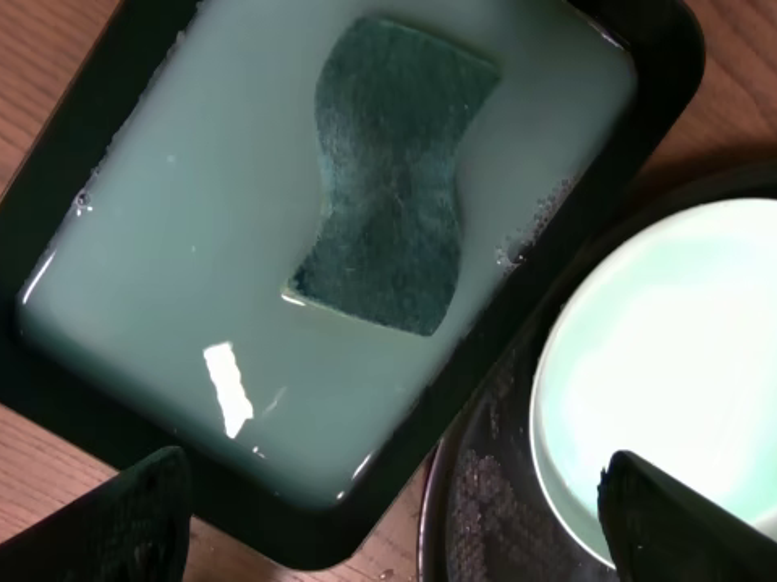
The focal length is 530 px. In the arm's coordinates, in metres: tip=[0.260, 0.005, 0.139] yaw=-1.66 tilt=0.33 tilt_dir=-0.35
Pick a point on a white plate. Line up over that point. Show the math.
White plate: at (729, 332)
Spot straight below the gripper: (367, 321)
Error right in the picture ≈ 0.172 m
Error up in the picture ≈ -0.006 m
Picture right, in the arm's axes = (cos(yaw), sin(yaw)) = (cos(-1.66), sin(-1.66)) = (-0.089, -0.996)
Picture up, in the arm's axes = (-sin(yaw), cos(yaw)) = (0.996, -0.089)
Move = error right × picture right + error up × picture up = 0.172 × (-0.089, -0.996) + (-0.006) × (0.996, -0.089) = (-0.021, -0.171) m
Target = tip + move = (0.260, 0.005) + (-0.021, -0.171) = (0.239, -0.166) m
Length of the move = √((-0.021)² + (-0.171)²) = 0.172 m
Lined up before moving (within 0.02 m)? 0.172 ≥ 0.02, so no
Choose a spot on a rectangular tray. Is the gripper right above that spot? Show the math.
Rectangular tray: at (308, 540)
Spot straight below the gripper: (367, 321)
Error right in the picture ≈ -0.028 m
Error up in the picture ≈ -0.102 m
Picture right, in the arm's axes = (cos(yaw), sin(yaw)) = (cos(-1.66), sin(-1.66)) = (-0.089, -0.996)
Picture up, in the arm's axes = (-sin(yaw), cos(yaw)) = (0.996, -0.089)
Move = error right × picture right + error up × picture up = -0.028 × (-0.089, -0.996) + (-0.102) × (0.996, -0.089) = (-0.099, 0.037) m
Target = tip + move = (0.260, 0.005) + (-0.099, 0.037) = (0.161, 0.042) m
Length of the move = √((-0.099)² + 0.037²) = 0.106 m
Lined up (within 0.02 m)? 0.106 ≥ 0.02, so no
